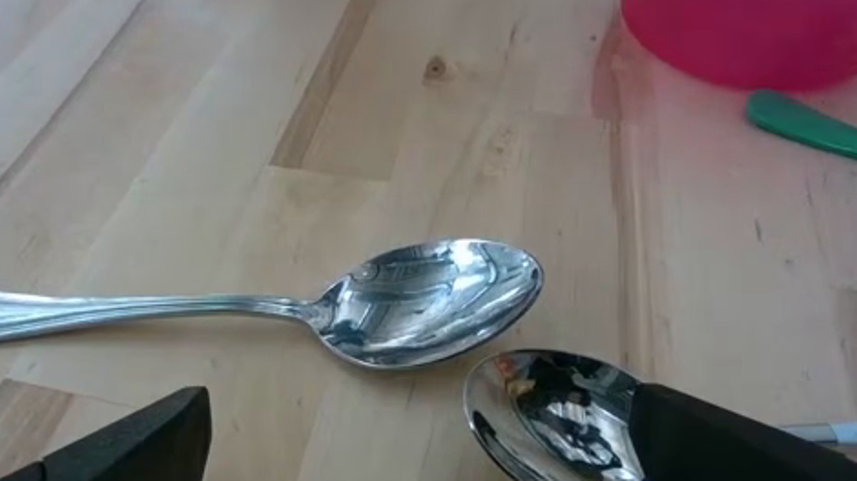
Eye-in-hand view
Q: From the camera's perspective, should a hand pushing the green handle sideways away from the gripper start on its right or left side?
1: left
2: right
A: 1
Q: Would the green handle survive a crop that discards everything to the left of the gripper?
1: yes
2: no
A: 1
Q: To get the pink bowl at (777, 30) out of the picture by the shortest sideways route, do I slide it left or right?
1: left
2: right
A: 2
